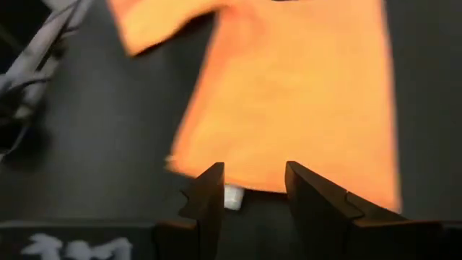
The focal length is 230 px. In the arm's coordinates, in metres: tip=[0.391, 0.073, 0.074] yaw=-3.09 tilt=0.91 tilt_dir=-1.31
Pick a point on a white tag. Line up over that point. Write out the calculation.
White tag: at (232, 196)
Going straight down, the gripper lands at: (272, 205)
Error right in the image ≈ -0.029 m
Error up in the image ≈ 0.006 m
Image right, in the arm's axes = (cos(yaw), sin(yaw)) = (cos(-3.09), sin(-3.09)) = (-0.999, -0.052)
Image up, in the arm's axes = (-sin(yaw), cos(yaw)) = (0.052, -0.999)
Move = error right × image right + error up × image up = -0.029 × (-0.999, -0.052) + 0.006 × (0.052, -0.999) = (0.029, -0.004) m
Target = tip + move = (0.391, 0.073) + (0.029, -0.004) = (0.420, 0.069) m
Distance to move = √(0.029² + (-0.004)²) = 0.029 m
Lined up before moving (within 0.02 m)? 0.029 ≥ 0.02, so no
